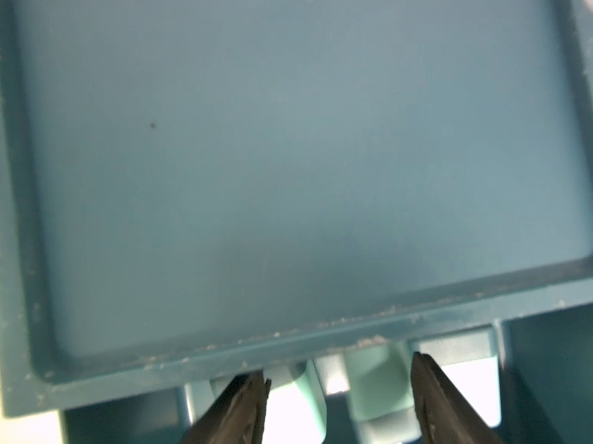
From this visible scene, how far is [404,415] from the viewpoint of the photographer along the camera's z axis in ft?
0.320

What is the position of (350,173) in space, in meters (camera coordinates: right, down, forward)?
(0.016, -0.013, 0.072)

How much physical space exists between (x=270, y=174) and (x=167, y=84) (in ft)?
0.129

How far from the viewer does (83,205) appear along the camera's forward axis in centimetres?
8.1

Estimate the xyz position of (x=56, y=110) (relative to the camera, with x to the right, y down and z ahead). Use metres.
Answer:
(-0.068, -0.030, 0.083)

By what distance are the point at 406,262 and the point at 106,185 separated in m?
0.088

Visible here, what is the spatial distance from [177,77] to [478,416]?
0.119 meters

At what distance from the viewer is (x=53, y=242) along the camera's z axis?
0.081 meters

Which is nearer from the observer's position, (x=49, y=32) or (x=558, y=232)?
(x=558, y=232)

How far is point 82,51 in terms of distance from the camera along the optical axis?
83 millimetres

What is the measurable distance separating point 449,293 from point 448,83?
0.058 metres

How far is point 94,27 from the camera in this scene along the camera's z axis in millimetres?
83

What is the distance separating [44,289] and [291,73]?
0.089 meters

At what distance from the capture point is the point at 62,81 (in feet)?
0.273

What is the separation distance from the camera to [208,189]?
7.8 cm

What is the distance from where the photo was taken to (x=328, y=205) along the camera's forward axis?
71 millimetres

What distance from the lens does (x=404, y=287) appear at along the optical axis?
6.7 cm

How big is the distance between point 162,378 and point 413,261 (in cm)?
7.4

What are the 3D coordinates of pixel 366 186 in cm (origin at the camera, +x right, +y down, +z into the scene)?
(2.0, -0.9, 7.0)
